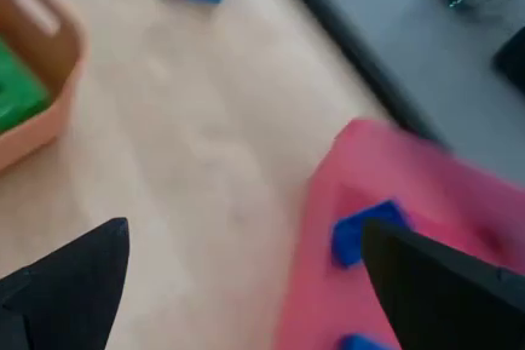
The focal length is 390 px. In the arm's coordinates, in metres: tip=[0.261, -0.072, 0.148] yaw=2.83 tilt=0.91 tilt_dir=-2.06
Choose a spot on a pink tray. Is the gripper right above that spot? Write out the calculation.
Pink tray: at (399, 188)
Where the gripper would land: (167, 320)
Error right in the image ≈ 0.184 m
Error up in the image ≈ 0.108 m
Image right, in the arm's axes = (cos(yaw), sin(yaw)) = (cos(2.83), sin(2.83)) = (-0.952, 0.307)
Image up, in the arm's axes = (-sin(yaw), cos(yaw)) = (-0.307, -0.952)
Move = error right × image right + error up × image up = 0.184 × (-0.952, 0.307) + 0.108 × (-0.307, -0.952) = (-0.208, -0.046) m
Goal = tip + move = (0.261, -0.072) + (-0.208, -0.046) = (0.053, -0.118) m
Length of the move = √((-0.208)² + (-0.046)²) = 0.213 m
Lined up (within 0.02 m)? 0.213 ≥ 0.02, so no
